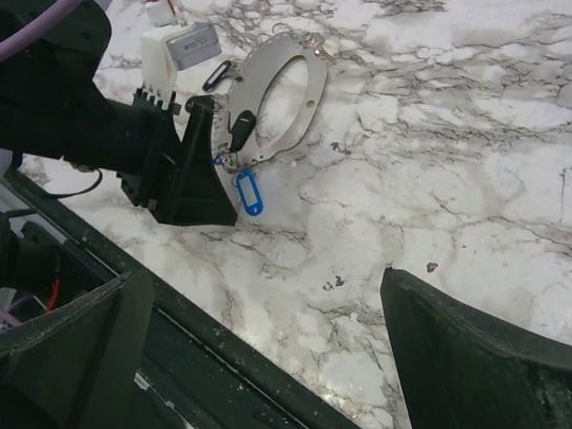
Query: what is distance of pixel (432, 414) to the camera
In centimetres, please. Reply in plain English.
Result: Pixel (432, 414) is at a depth of 9.9 centimetres.
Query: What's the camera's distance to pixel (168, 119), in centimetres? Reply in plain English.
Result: From the viewpoint of this photo, pixel (168, 119) is 32.8 centimetres away.
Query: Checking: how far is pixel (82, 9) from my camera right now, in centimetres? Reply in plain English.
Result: Pixel (82, 9) has a depth from the camera of 25.1 centimetres.
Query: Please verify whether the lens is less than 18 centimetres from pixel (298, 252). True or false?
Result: false
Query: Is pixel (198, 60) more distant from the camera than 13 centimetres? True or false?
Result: true
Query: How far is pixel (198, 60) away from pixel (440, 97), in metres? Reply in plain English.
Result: The Euclidean distance from pixel (198, 60) to pixel (440, 97) measures 0.218 metres.
